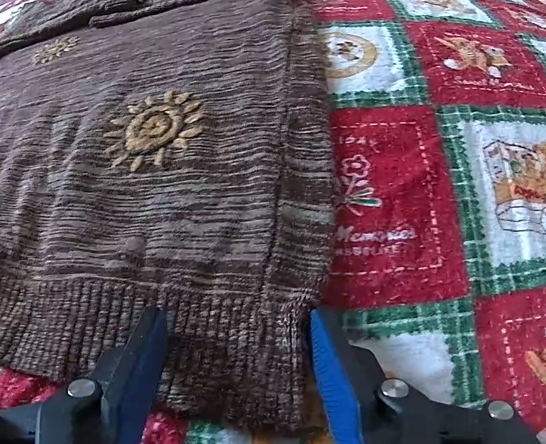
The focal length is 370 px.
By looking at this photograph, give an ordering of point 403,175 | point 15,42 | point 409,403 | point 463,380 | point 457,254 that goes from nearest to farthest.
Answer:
point 409,403
point 463,380
point 457,254
point 403,175
point 15,42

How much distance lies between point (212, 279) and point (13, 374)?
96 mm

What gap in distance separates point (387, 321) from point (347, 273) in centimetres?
2.3

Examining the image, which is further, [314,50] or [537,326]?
[314,50]

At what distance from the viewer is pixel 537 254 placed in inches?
4.92

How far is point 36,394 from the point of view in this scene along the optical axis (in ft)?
0.37

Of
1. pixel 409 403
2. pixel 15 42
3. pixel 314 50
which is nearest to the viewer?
pixel 409 403

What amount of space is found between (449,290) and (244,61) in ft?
0.53

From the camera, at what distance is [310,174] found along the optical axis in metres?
0.15

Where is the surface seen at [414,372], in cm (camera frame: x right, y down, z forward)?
(4.6, 4.8, 10.8)

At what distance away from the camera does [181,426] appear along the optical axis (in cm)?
10.2

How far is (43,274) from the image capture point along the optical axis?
5.52 inches

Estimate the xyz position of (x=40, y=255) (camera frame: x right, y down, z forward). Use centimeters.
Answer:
(-10.7, 1.6, 14.8)

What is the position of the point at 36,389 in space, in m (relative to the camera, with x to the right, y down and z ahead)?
(-0.091, 0.067, 0.114)

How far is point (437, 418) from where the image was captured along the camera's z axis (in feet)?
0.21

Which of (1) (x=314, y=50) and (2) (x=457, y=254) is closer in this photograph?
(2) (x=457, y=254)

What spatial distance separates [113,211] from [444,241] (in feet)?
0.46

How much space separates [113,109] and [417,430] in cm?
21.3

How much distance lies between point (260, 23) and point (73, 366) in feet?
0.74

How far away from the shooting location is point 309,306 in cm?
12.1

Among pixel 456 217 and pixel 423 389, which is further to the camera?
pixel 456 217

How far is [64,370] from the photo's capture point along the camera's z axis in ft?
0.38

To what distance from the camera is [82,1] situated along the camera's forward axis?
0.38m
